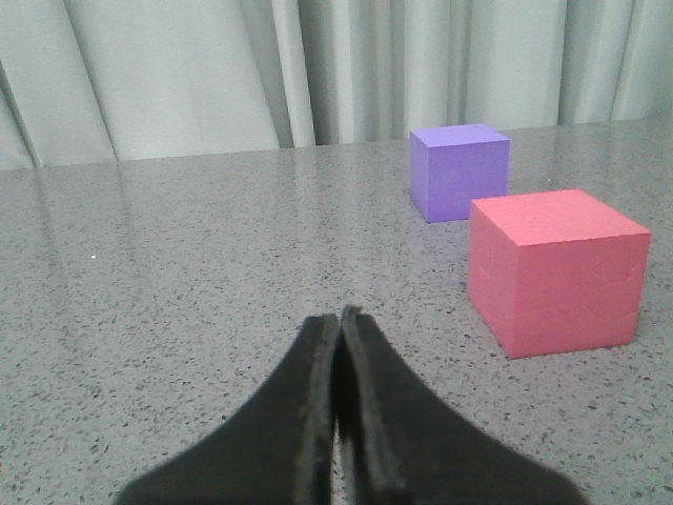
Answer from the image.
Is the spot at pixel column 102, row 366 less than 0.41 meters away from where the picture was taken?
yes

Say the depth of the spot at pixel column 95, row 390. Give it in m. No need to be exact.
about 0.24 meters

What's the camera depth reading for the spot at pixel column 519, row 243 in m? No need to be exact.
about 0.22 meters

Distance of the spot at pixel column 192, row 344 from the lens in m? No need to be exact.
about 0.27 meters

